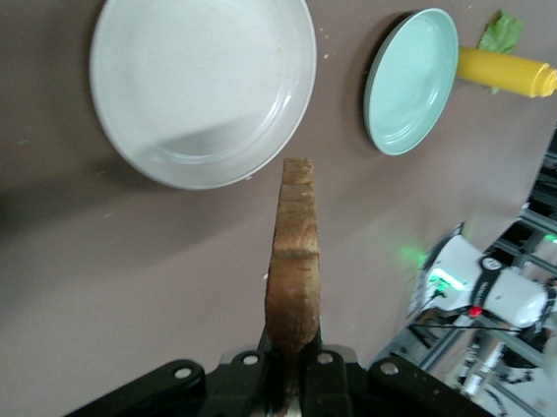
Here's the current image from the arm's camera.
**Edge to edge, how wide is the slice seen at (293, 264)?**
1.6 centimeters

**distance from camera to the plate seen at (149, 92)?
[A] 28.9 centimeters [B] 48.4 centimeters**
A

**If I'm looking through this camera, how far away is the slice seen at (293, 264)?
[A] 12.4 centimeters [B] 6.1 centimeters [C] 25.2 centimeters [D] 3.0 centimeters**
A

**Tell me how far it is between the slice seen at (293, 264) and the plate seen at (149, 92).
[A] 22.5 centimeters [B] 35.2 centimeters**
A

